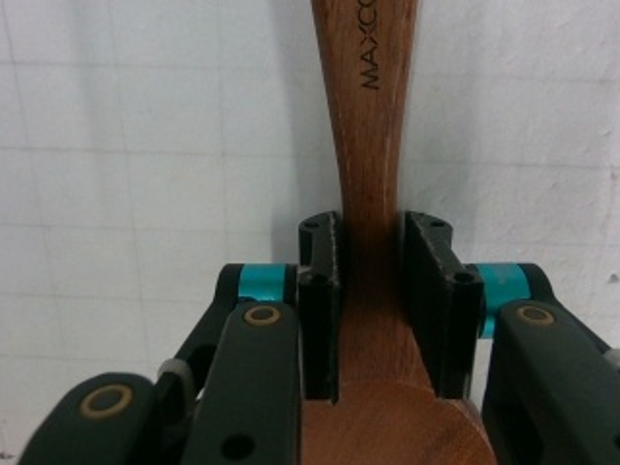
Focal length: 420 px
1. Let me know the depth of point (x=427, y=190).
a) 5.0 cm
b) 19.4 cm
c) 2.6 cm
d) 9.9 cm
d) 9.9 cm
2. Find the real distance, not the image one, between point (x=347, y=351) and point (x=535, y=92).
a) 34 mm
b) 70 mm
b) 70 mm
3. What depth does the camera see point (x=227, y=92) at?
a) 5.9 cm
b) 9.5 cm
b) 9.5 cm
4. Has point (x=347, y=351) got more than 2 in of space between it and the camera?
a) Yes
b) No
a) Yes
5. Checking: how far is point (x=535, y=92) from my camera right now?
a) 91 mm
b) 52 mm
a) 91 mm
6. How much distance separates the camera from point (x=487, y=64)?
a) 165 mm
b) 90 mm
b) 90 mm
